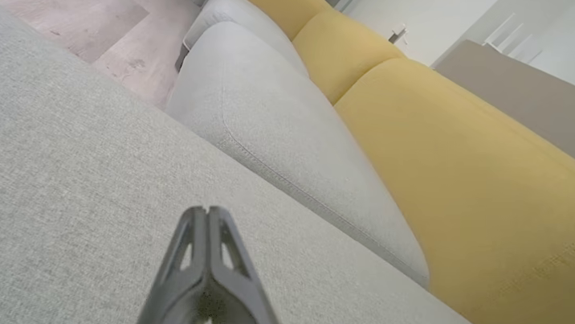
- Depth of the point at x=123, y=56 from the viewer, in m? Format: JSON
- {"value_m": 1.41}
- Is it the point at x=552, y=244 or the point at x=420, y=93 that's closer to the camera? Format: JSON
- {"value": "point at x=552, y=244"}
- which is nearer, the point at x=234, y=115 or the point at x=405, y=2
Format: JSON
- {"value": "point at x=234, y=115"}
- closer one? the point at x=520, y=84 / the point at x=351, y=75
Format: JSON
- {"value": "point at x=520, y=84"}
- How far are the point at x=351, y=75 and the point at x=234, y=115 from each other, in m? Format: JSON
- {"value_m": 1.20}
